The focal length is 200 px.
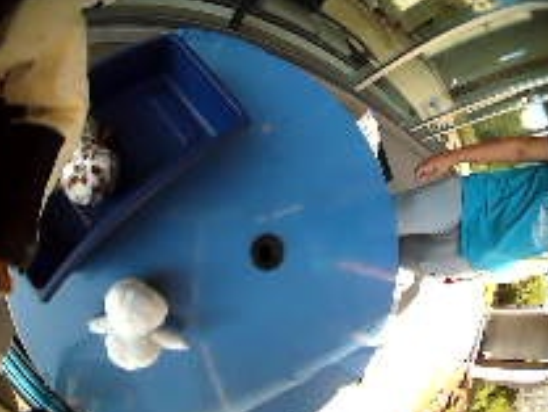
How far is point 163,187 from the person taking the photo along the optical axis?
311 millimetres

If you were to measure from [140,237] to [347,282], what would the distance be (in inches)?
18.73

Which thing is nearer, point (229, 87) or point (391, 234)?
point (229, 87)

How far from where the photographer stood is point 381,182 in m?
0.631

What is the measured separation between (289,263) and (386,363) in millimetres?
2789

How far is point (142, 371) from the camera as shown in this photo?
8.89 inches

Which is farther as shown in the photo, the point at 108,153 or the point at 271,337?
the point at 271,337

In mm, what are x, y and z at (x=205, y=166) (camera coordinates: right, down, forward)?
(-126, -73, 354)

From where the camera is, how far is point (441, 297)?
282.8cm

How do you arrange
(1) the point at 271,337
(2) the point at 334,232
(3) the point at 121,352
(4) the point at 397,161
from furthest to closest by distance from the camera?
1. (4) the point at 397,161
2. (2) the point at 334,232
3. (1) the point at 271,337
4. (3) the point at 121,352

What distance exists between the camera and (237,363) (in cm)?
30.9

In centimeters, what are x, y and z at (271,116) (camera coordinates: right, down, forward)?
(-0.7, -21.0, 44.6)

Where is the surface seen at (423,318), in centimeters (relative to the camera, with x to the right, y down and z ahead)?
(245.4, 181.4, 241.8)

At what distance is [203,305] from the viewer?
1.004 ft

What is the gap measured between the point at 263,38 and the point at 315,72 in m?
0.503

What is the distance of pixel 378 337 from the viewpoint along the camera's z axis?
519 mm

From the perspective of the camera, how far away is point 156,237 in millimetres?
291

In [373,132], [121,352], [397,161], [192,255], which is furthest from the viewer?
[397,161]

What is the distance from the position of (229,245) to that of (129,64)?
1.210 ft

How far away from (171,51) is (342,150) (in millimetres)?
482

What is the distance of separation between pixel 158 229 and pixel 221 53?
42.8 cm

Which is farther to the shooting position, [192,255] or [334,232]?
[334,232]

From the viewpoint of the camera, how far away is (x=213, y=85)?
0.283 metres
